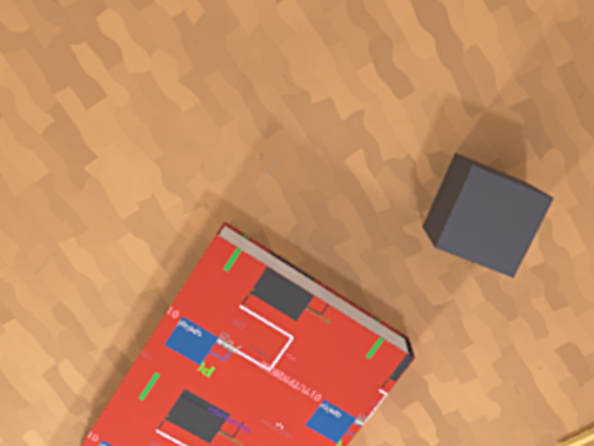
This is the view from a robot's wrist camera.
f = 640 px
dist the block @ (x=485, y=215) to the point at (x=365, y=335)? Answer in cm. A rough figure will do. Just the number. 10
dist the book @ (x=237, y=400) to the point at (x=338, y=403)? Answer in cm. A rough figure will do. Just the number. 6
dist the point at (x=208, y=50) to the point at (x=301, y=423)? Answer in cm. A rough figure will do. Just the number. 23
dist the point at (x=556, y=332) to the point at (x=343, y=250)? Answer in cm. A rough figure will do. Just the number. 15
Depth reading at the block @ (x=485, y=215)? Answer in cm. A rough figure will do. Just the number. 35
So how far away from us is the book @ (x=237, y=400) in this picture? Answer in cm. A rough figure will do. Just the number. 40
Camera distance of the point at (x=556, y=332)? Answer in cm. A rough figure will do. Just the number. 41
